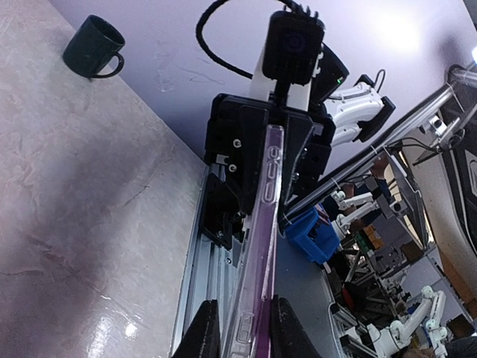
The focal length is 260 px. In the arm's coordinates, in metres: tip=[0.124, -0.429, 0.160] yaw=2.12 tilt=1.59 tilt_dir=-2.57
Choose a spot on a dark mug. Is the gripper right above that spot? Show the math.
Dark mug: pixel (97, 42)
Going straight down, the gripper lands at: (242, 309)
Gap right in the image ≈ -0.261 m
Gap up in the image ≈ 0.342 m
Image right, in the arm's axes = (cos(yaw), sin(yaw)) = (cos(2.12), sin(2.12)) = (-0.522, 0.853)
Image up, in the arm's axes = (-sin(yaw), cos(yaw)) = (-0.853, -0.522)
Move = gap right · image right + gap up · image up = -0.261 · (-0.522, 0.853) + 0.342 · (-0.853, -0.522) = (-0.155, -0.401) m
New position = tip + move = (0.124, -0.429) + (-0.155, -0.401) = (-0.031, -0.830) m
Length of the move = √((-0.155)² + (-0.401)²) = 0.430 m
Lined up (within 0.02 m)? 0.430 ≥ 0.02, so no
